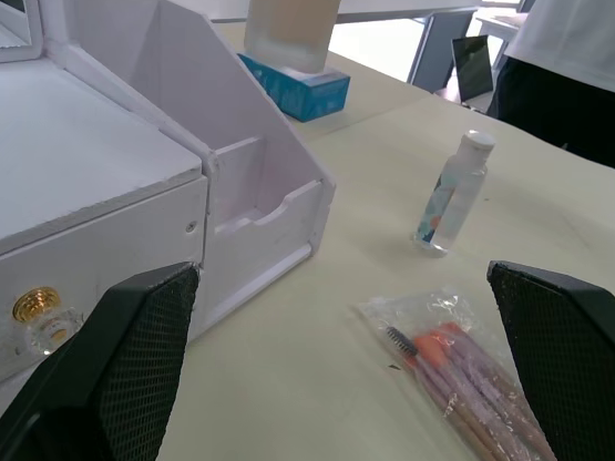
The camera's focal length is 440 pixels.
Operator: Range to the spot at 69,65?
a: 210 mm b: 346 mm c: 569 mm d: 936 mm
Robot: a
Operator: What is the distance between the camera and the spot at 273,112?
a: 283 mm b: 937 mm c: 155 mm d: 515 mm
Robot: a
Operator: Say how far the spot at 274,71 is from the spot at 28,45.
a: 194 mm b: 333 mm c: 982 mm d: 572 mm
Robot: b
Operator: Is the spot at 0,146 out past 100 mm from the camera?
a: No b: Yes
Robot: b
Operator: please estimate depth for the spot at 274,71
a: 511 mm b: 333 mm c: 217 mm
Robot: a
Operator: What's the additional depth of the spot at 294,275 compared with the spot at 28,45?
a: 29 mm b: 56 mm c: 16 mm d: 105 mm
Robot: d
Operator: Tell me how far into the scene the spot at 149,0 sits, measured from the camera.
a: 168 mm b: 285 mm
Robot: b
